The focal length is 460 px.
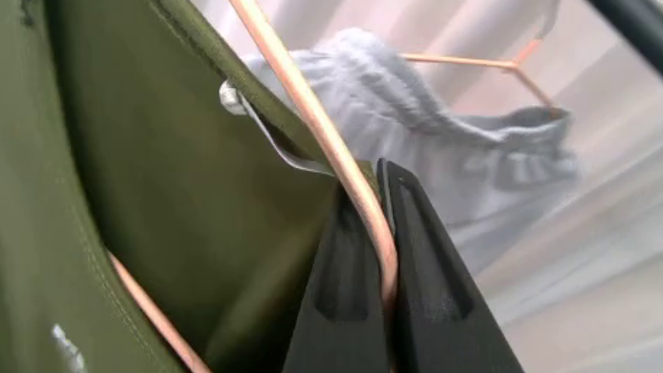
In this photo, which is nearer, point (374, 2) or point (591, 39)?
point (591, 39)

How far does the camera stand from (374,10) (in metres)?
1.17

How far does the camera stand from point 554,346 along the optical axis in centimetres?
120.7

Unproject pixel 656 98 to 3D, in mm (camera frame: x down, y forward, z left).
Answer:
(-170, 873, -631)

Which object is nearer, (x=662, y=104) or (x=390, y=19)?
(x=662, y=104)

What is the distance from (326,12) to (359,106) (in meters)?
1.03

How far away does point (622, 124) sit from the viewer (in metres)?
0.92

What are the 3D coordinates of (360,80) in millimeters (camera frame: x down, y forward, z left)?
(-70, 302, -19)

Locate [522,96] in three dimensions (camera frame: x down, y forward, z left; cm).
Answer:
(-20.5, 102.7, -43.1)

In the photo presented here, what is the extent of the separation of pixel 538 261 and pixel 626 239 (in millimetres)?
202

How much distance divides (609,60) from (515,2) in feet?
0.74

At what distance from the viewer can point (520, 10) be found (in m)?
0.97

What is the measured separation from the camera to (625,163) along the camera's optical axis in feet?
3.06

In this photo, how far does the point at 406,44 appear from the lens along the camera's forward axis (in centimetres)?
115.1

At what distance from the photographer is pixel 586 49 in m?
0.92

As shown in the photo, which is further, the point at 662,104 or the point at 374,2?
the point at 374,2

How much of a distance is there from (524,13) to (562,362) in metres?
0.90

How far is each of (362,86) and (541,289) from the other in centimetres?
101.6

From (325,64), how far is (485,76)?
0.86 meters

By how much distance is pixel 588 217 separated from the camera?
1.01 meters

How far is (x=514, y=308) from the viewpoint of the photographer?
3.935 ft
